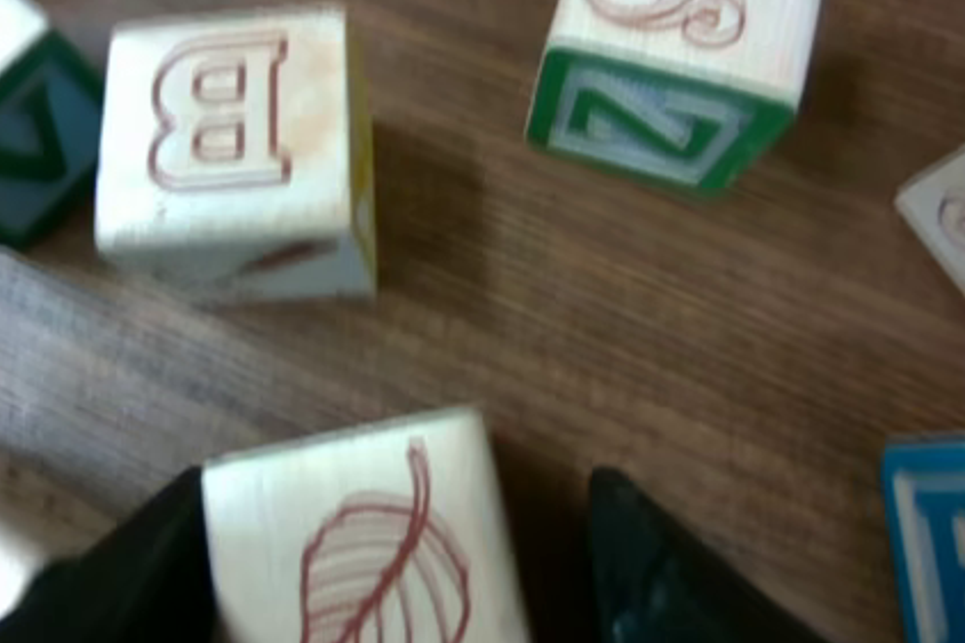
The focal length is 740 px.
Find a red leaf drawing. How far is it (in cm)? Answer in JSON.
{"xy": [387, 568], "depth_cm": 7.0}
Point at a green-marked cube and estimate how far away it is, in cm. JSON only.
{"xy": [675, 62], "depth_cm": 8.6}
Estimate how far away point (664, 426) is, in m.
0.102
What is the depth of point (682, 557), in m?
0.069
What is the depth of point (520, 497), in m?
0.101
